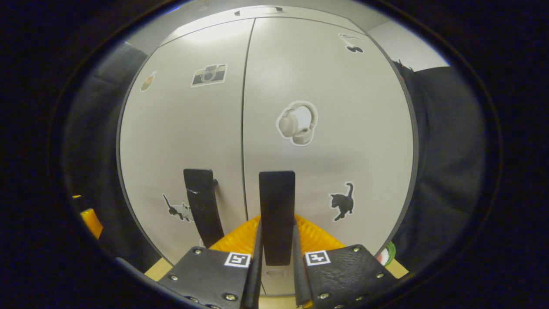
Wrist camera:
The distance from the camera to the spot at pixel (340, 224) is 12.3cm.
In camera coordinates, the spot at pixel (271, 72) has a depth of 11.8cm.
The range from the camera to the spot at pixel (237, 162) is 12.0cm.
From the spot at pixel (328, 115) to the spot at pixel (237, 162) it is 9.7cm.
The distance between the lens and the spot at pixel (301, 112) is 11.9cm.
